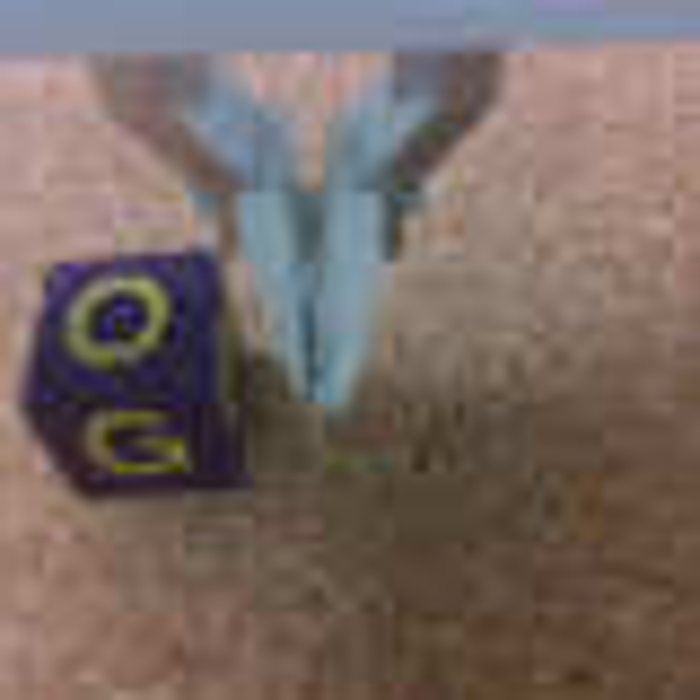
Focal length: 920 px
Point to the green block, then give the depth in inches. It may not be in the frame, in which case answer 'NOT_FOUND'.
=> NOT_FOUND
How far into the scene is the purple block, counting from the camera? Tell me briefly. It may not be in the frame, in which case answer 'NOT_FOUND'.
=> 6.2 inches from the camera.
